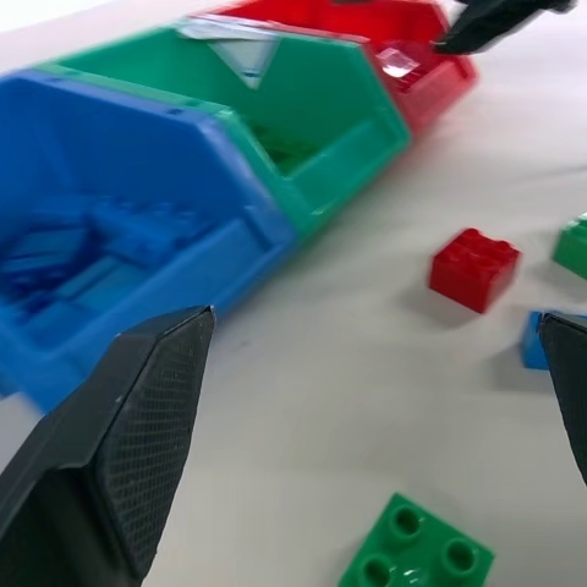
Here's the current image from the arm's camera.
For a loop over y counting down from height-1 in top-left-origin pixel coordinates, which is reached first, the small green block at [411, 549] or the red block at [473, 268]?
The small green block.
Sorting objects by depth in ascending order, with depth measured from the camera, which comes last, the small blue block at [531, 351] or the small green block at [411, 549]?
The small blue block.
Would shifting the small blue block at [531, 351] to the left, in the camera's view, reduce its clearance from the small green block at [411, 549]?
Yes.
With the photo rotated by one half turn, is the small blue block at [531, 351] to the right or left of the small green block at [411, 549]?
Left.
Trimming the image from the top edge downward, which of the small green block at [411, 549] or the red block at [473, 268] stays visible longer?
The small green block.
